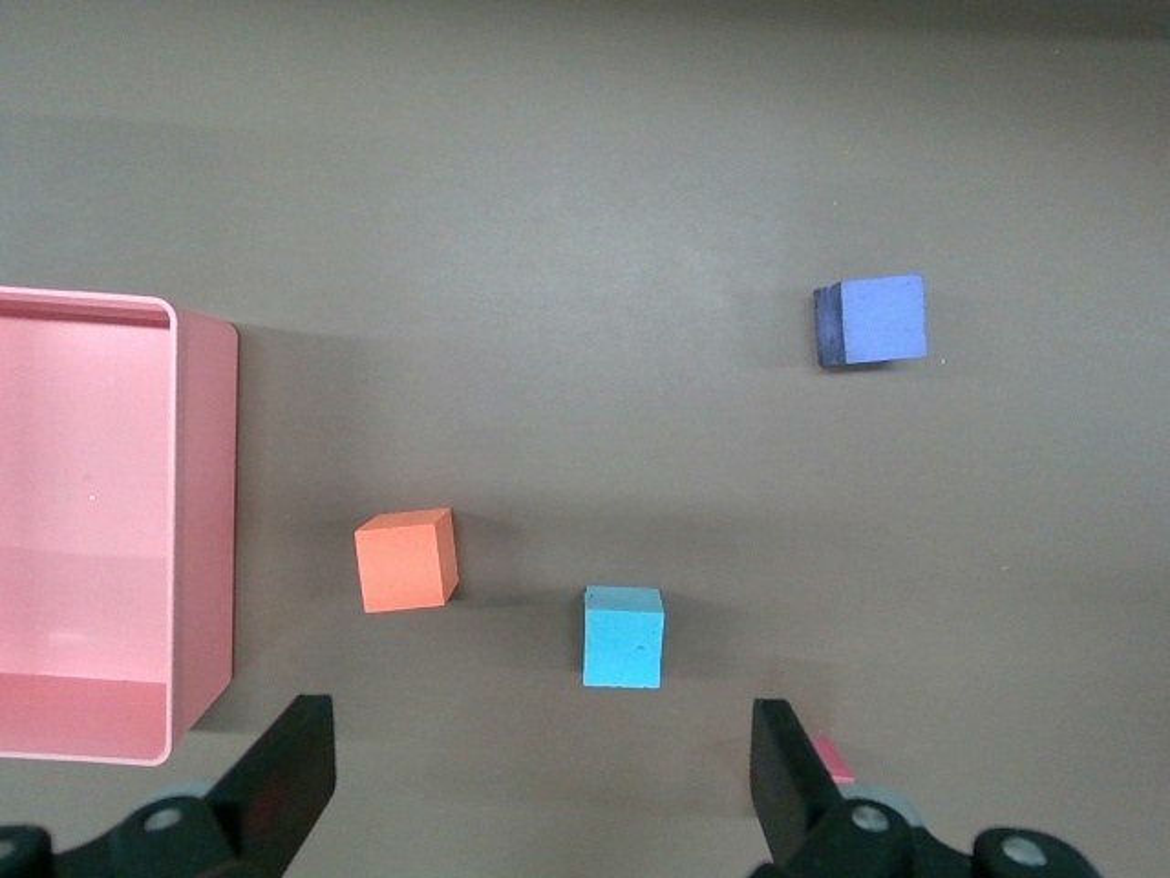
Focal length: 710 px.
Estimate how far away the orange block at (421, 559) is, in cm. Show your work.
Real size ≈ 7.4 cm
Edges: (358, 565), (457, 556)
Apparent size = √((457 - 358)² + (565 - 556)²) = 99 px
Depth = focal length × real size / apparent size = 710 × 7.4 / 99 = 53.1 cm
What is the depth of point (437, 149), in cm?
54.5
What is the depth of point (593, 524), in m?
0.576
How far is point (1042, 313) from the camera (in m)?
0.559
